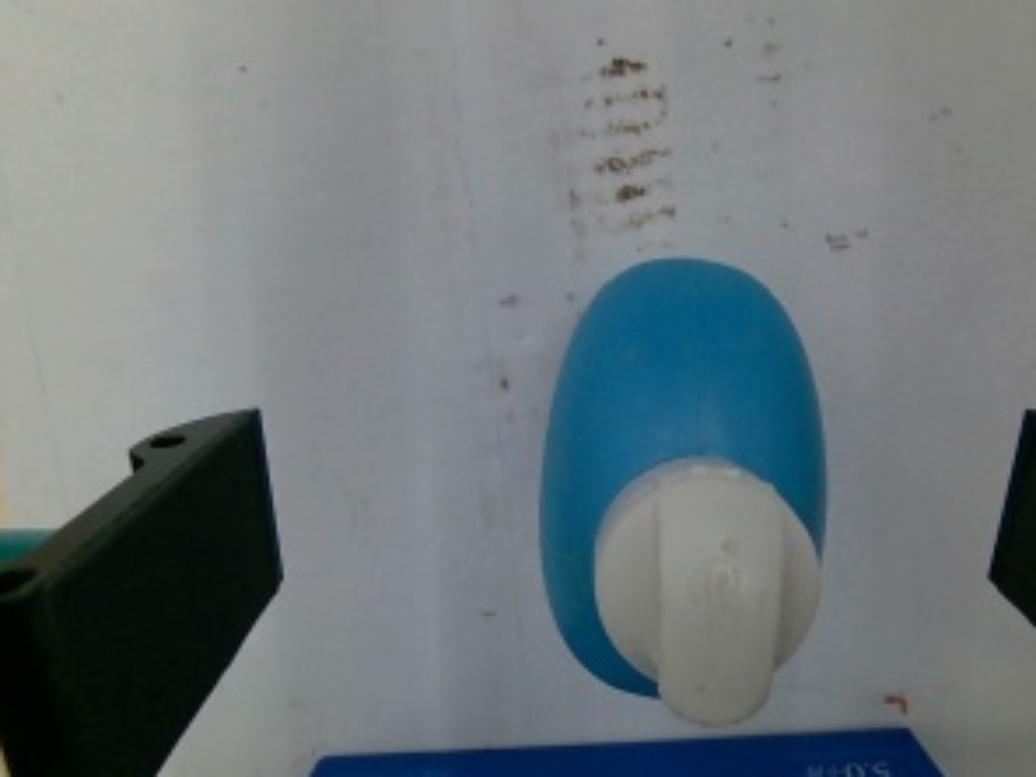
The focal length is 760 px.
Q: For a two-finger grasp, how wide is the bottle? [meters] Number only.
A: 0.049
